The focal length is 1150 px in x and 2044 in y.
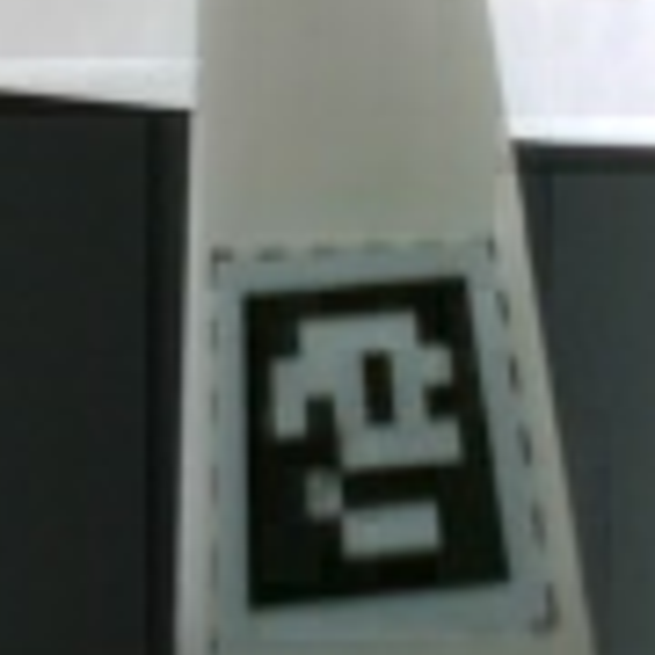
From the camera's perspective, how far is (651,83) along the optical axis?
222 millimetres

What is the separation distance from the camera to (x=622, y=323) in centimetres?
27.8

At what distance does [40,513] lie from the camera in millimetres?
306

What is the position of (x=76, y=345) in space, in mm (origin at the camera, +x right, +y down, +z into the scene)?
(-62, 3, 284)

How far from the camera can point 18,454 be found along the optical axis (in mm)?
298

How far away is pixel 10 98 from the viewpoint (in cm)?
25.9

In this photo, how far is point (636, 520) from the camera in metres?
0.302

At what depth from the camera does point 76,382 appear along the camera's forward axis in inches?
11.37

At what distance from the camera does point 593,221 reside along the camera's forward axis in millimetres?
268

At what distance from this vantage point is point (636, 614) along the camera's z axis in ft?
1.033
